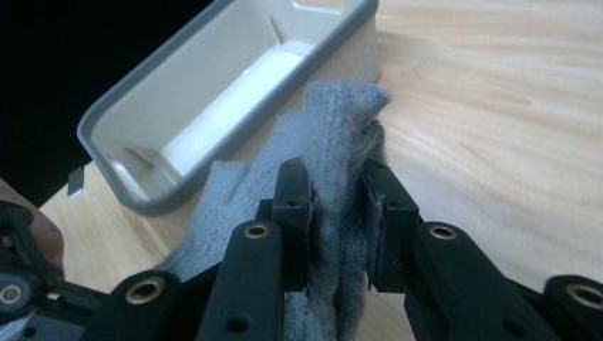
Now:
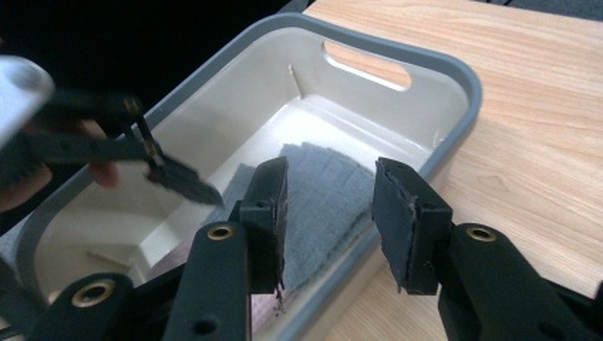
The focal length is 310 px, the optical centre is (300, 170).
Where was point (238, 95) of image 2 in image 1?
[230, 38]
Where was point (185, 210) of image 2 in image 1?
[194, 127]
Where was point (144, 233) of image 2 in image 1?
[163, 143]
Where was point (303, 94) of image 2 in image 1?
[282, 40]
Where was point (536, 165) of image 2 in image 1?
[443, 58]
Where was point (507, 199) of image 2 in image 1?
[420, 81]
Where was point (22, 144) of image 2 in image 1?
moved
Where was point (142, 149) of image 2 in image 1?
moved
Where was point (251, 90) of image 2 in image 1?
[240, 35]
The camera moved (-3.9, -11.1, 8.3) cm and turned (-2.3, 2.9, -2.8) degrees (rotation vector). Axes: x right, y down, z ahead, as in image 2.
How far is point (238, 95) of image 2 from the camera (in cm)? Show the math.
Match in image 1: (230, 38)
Lens distortion: small
Corrected for the turn = (230, 38) rotated by (2.3, -2.9, 2.8) degrees = (219, 17)
Parallax in y = 17 − 95 = -78 px
Pixels from centre = 17 − 170 = -153 px
Depth = (focal length × move down − pixels from centre × move ahead) ÷ parallax = (310 × (-11.1) − (-153) × 8.3) ÷ (-78) = (-3441 − (-1269.9)) ÷ (-78) = -2171.1 ÷ (-78) = 27.8 cm
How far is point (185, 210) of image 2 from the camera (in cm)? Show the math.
Match in image 1: (194, 127)
Lens distortion: small
Corrected for the turn = (194, 127) rotated by (2.3, -2.9, 2.8) degrees = (178, 108)
Parallax in y = 108 − 210 = -102 px
Pixels from centre = 108 − 170 = -62 px
Depth = (focal length × move down − pixels from centre × move ahead) ÷ parallax = (310 × (-11.1) − (-62) × 8.3) ÷ (-102) = (-3441 − (-514.6)) ÷ (-102) = -2926.4 ÷ (-102) = 28.7 cm
